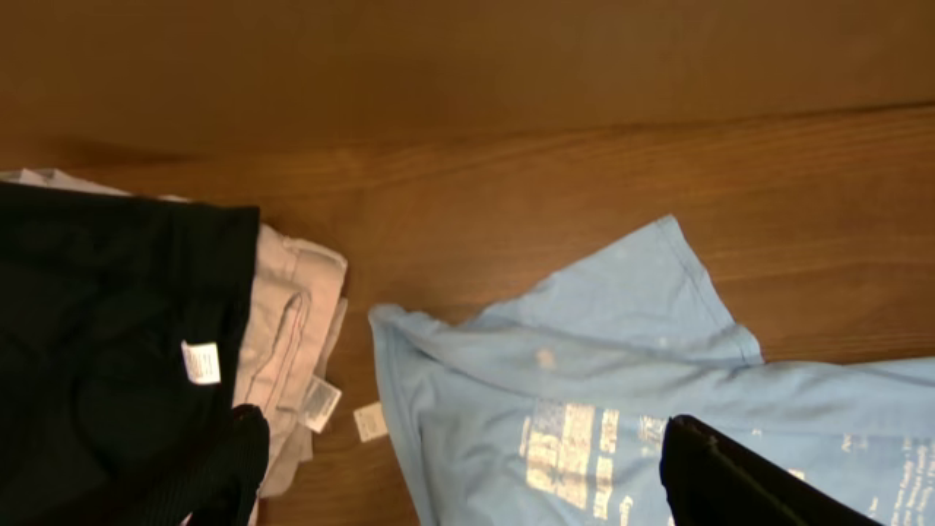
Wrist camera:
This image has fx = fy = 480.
Q1. Estimate how far the black garment near (x=127, y=269) sits to the left or right of the gripper tips. In m, please.
A1. Left by 0.238 m

Q2. Still short of the black garment near (x=127, y=269) after the jaws advance 0.1 m straight ahead? True or false?
A2. True

Q3. How far the fingers are from the cloth near (x=533, y=393), in m?
A3. 0.326 m

